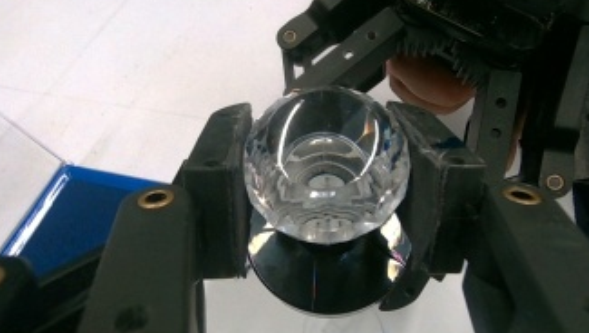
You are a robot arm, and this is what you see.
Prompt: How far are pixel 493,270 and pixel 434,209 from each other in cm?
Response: 1.5 cm

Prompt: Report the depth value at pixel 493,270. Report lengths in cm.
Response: 7.1 cm

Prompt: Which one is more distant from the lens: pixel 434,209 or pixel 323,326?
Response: pixel 323,326

